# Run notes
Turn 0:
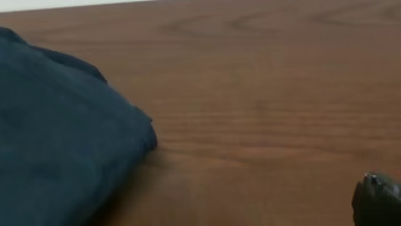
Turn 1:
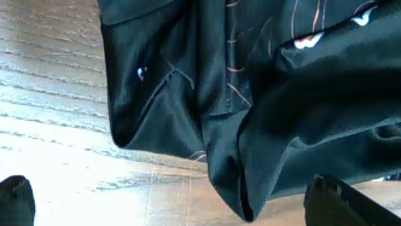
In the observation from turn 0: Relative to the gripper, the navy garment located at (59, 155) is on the left.
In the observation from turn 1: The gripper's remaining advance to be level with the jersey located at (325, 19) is 4.9 inches.
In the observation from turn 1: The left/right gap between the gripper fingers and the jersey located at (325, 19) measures 3.2 inches right.
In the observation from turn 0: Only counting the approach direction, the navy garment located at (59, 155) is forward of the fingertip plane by 4.6 inches.
